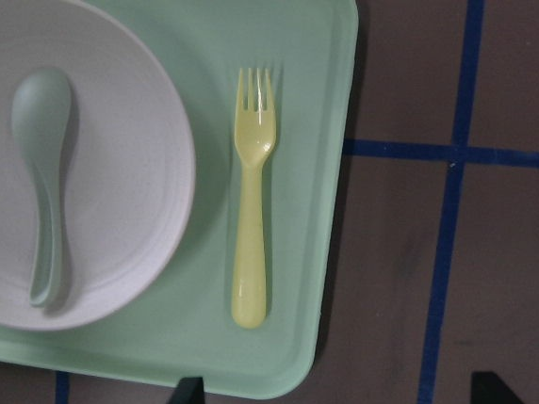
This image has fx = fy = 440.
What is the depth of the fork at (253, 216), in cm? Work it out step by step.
Real span ~ 15.9 cm
Edge pixels: (252, 328), (255, 73)
Apparent span = sqrt((255 - 252)**2 + (328 - 73)**2) = 255 px
Distance from the camera = focal length * real span / apparent span = 440 * 15.9 / 255 = 27.4 cm
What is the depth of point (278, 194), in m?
0.273
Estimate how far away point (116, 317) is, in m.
0.288
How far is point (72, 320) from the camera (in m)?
0.270
